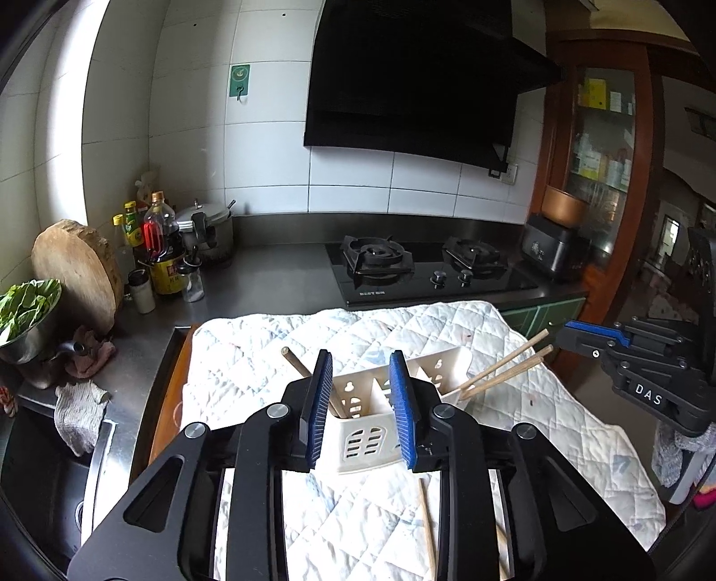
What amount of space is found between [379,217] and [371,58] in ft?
2.099

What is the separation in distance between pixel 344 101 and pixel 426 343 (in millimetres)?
808

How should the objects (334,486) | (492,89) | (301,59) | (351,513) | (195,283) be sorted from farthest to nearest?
(492,89) → (301,59) → (195,283) → (334,486) → (351,513)

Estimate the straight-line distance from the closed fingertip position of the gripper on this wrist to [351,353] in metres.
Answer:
0.395

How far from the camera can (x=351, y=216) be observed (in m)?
1.066

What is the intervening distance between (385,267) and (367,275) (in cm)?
6.9

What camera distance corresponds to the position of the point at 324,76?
71.4cm

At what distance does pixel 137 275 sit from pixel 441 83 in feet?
3.870

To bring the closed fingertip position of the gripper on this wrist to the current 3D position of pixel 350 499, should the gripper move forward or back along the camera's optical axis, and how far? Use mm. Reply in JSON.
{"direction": "forward", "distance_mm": 140}

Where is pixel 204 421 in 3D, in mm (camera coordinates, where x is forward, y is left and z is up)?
(340, 241, -204)

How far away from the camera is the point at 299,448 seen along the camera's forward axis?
6.4 cm

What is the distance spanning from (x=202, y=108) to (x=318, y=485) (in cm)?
112.9

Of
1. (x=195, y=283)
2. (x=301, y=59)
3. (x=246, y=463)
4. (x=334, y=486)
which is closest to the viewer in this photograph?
(x=246, y=463)

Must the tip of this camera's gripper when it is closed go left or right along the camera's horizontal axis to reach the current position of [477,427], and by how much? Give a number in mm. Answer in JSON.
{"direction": "right", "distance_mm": 34}

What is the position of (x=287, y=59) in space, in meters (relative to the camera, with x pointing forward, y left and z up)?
(0.710, 0.265, 0.825)

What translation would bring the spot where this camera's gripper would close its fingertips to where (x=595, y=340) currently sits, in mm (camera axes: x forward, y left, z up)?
(10, -166, -2)

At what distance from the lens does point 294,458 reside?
0.061m

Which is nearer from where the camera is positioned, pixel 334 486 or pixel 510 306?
pixel 334 486

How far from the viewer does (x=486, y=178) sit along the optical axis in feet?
3.734

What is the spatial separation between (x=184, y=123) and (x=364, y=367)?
1.024 meters

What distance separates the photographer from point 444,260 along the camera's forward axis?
104.5 centimetres

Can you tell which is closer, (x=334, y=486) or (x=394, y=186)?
(x=334, y=486)

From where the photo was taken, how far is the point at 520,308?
32.95 inches

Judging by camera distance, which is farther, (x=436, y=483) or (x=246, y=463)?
(x=436, y=483)

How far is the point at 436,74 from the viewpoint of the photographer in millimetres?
771

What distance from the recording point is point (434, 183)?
43.34 inches

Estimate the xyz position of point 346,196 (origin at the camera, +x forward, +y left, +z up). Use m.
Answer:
(1.044, 0.059, 0.364)
